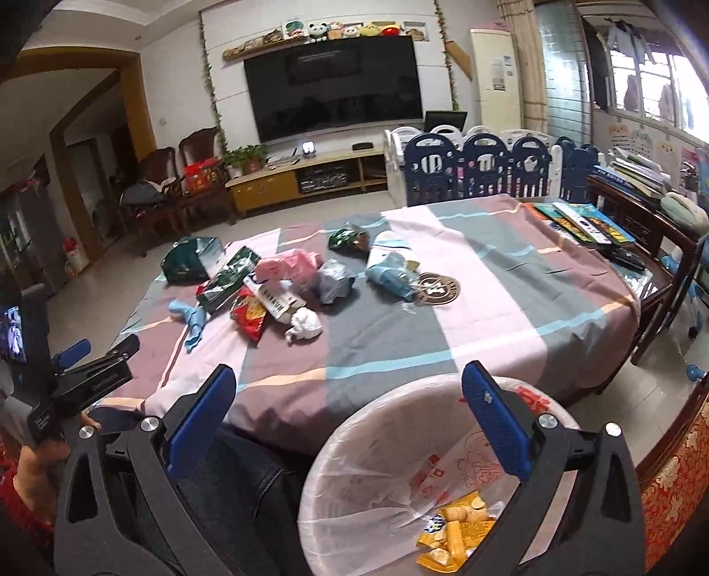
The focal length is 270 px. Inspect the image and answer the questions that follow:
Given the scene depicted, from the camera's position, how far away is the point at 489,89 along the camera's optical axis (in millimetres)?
1858

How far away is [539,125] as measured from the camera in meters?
1.95

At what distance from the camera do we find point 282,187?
7.529ft

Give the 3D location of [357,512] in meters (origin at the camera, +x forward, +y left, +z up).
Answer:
(0.237, -0.007, -0.262)

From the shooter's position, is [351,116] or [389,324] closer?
[389,324]

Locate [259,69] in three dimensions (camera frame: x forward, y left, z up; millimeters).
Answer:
(1925, 903, 2137)

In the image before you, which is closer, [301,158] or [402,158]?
[402,158]

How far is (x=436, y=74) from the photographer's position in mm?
2085

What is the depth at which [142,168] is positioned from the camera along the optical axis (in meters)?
2.25

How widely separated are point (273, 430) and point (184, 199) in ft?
8.58

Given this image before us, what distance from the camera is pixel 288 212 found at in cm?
235.7

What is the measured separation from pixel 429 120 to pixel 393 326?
2687mm

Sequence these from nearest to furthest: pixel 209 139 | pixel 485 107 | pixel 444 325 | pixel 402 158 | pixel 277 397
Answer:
pixel 277 397 → pixel 444 325 → pixel 402 158 → pixel 485 107 → pixel 209 139

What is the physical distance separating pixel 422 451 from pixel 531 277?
0.33 metres

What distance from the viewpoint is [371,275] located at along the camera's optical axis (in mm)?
436

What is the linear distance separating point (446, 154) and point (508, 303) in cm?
141.7

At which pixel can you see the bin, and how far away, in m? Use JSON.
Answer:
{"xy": [355, 443], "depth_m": 0.244}

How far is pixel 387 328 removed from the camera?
14.49 inches
